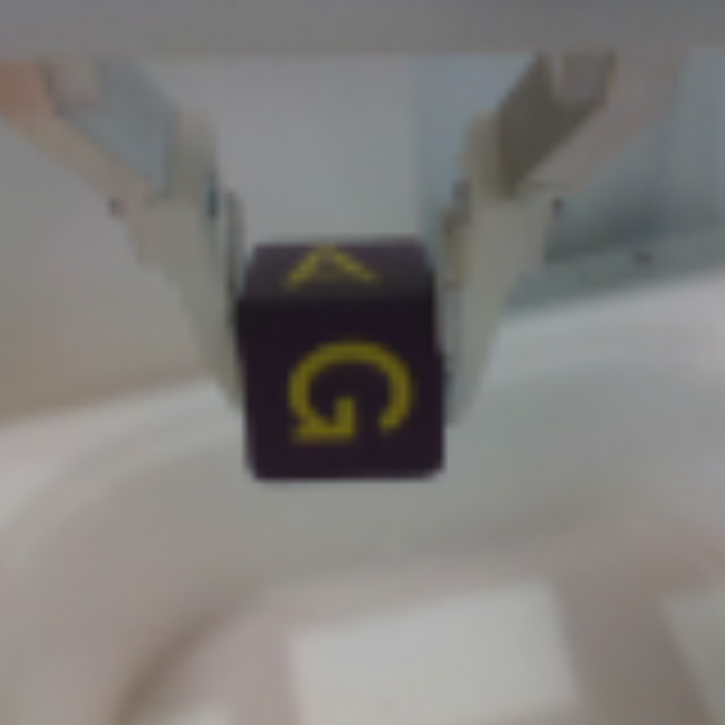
Prompt: How far is the box @ [258, 620] from where the picture was taken?
Response: Approx. 337 millimetres

Prompt: What's the distance to the spot at pixel [657, 657] from the camera position?
Response: Approx. 316 millimetres

Prompt: Compare the depth of the spot at pixel [357, 348] and the spot at pixel [294, 521]. Which is farther?
Response: The spot at pixel [294, 521]

Prompt: Tell me how far into the scene the spot at pixel [348, 421] sits, measured from the camera.
Response: Approx. 170 millimetres

Prompt: What is the distance between the camera and the spot at pixel [539, 475]?
Response: Approx. 340 millimetres

